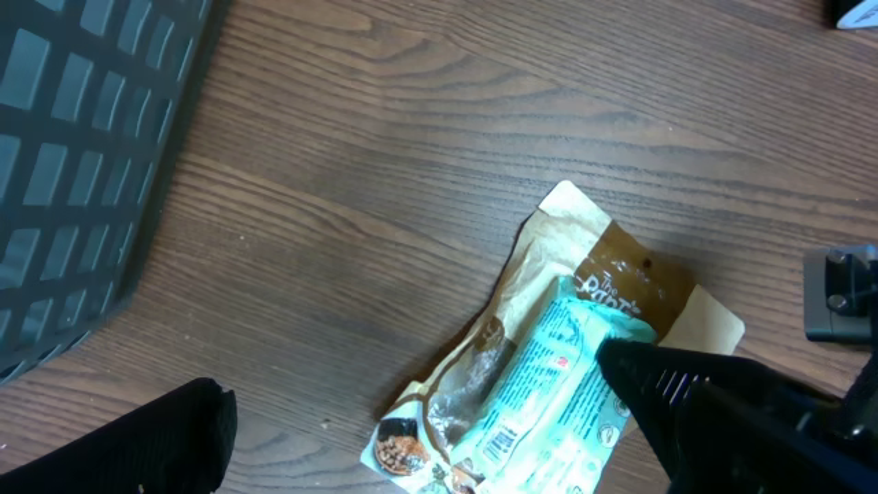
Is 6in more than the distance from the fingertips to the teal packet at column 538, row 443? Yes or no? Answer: No
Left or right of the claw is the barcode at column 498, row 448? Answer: Right.
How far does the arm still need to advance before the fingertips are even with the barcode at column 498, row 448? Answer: That'd be 112mm.
